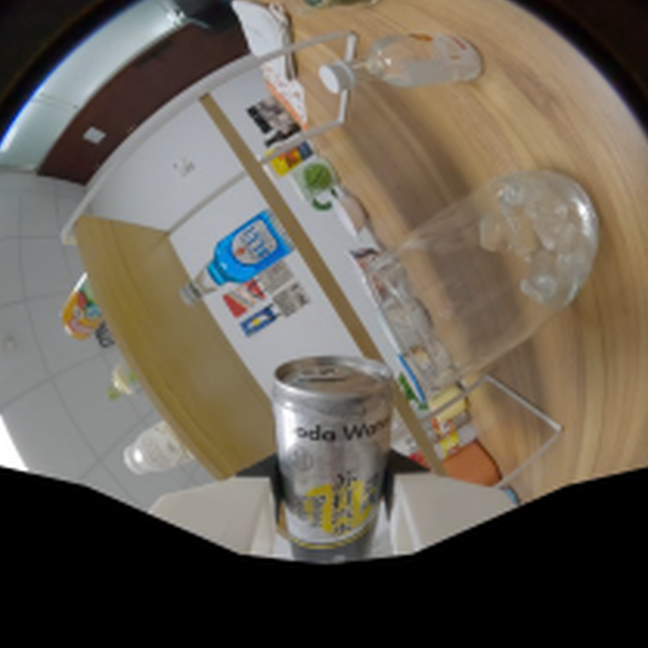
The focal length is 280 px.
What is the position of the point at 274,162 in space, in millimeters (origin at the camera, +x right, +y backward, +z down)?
(-116, -543, -375)

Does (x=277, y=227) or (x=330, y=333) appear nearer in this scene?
(x=277, y=227)

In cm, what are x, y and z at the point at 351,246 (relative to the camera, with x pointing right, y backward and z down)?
(20.7, -195.2, -57.7)

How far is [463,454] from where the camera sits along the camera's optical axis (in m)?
0.661

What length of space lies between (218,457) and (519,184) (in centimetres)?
28.9

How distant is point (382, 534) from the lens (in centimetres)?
88.7

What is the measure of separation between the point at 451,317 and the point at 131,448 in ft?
1.117

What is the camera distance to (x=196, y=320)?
1.046ft

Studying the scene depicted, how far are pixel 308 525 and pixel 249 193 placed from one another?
216.4 cm

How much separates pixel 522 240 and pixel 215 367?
316 mm

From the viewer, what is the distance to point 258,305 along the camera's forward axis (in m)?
2.034

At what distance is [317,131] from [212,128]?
223.8cm

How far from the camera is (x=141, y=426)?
5.068 ft

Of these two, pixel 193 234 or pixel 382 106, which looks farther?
pixel 193 234

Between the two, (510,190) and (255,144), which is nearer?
(510,190)

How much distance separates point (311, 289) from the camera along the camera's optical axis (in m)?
2.011

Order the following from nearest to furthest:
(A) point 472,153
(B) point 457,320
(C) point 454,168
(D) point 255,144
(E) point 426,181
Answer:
(B) point 457,320 → (A) point 472,153 → (C) point 454,168 → (E) point 426,181 → (D) point 255,144

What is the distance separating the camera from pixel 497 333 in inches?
3.19

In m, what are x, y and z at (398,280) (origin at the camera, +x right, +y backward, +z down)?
(0.025, -0.087, -0.014)

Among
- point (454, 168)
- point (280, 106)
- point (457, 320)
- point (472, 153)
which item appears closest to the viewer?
point (457, 320)

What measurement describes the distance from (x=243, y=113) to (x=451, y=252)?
99.89 inches

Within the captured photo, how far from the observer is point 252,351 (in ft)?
6.913

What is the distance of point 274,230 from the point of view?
0.583ft
